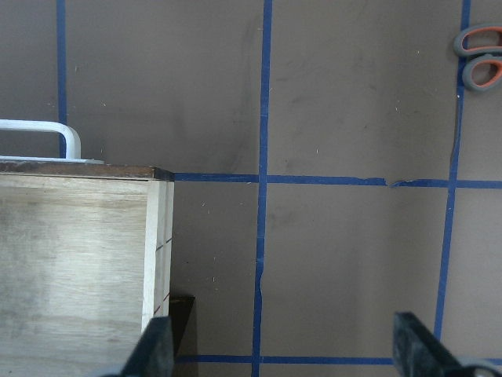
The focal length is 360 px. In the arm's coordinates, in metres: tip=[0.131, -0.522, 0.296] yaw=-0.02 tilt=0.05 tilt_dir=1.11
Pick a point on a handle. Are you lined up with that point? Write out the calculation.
Handle: at (8, 125)
Where the gripper would land: (259, 223)
Gap right in the image ≈ -0.210 m
Gap up in the image ≈ 0.110 m
Image right, in the arm's axes = (cos(yaw), sin(yaw)) = (cos(-0.02), sin(-0.02)) = (1.000, -0.020)
Image up, in the arm's axes = (-sin(yaw), cos(yaw)) = (0.020, 1.000)
Move = gap right * image right + gap up * image up = -0.210 * (1.000, -0.020) + 0.110 * (0.020, 1.000) = (-0.208, 0.114) m
Goal = tip + move = (0.131, -0.522) + (-0.208, 0.114) = (-0.077, -0.408) m
Length of the move = sqrt((-0.208)^2 + 0.114^2) = 0.237 m
Lined up (within 0.02 m)? 0.237 >= 0.02, so no
